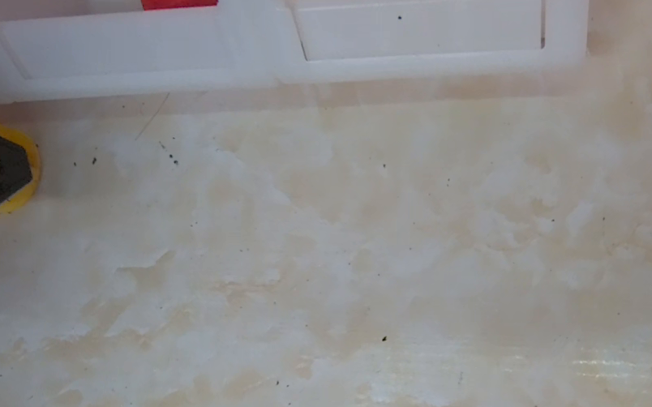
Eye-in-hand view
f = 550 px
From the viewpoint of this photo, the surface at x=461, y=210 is 226 mm away.
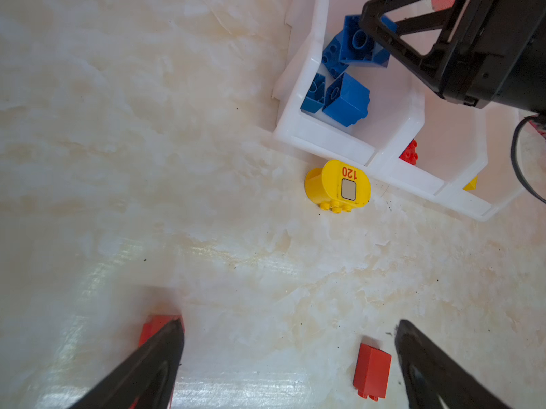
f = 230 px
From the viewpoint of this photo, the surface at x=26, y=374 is 146 mm away.
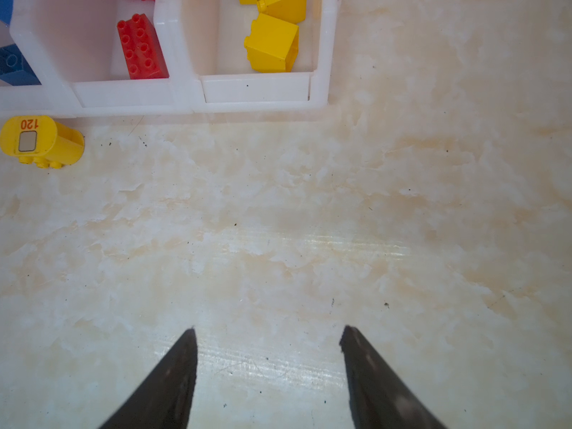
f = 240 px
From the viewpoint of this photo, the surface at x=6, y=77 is 228 mm away.
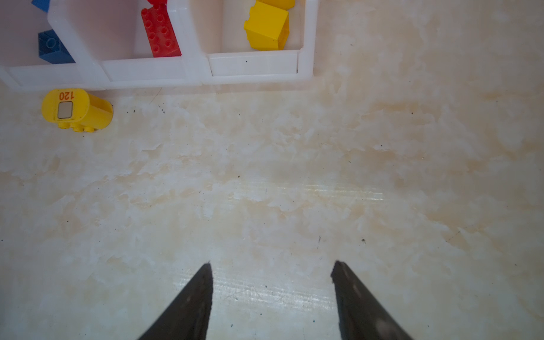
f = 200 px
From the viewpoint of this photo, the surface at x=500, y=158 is 204 mm away.
